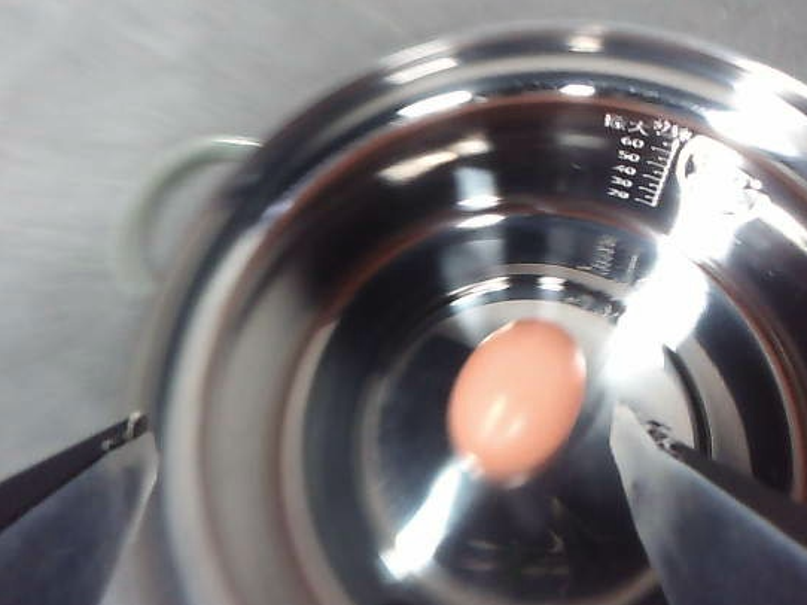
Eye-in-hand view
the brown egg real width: 5.5 cm
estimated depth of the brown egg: 22.3 cm
